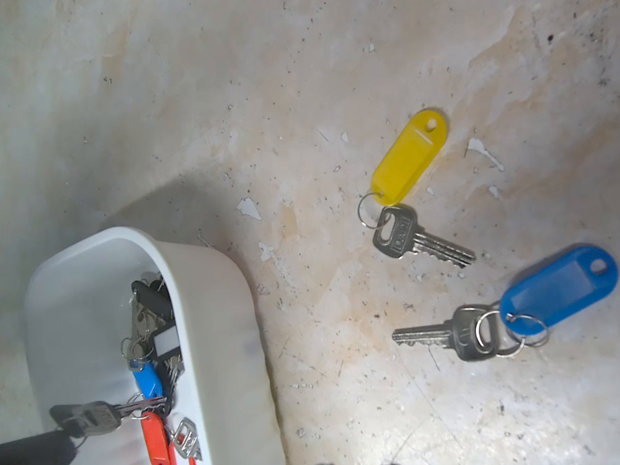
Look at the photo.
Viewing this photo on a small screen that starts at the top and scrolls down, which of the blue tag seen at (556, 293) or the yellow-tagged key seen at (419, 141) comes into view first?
the yellow-tagged key
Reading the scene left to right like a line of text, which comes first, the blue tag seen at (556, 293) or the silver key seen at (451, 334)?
the silver key
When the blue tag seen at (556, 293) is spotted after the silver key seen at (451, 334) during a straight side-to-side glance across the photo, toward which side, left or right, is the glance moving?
right
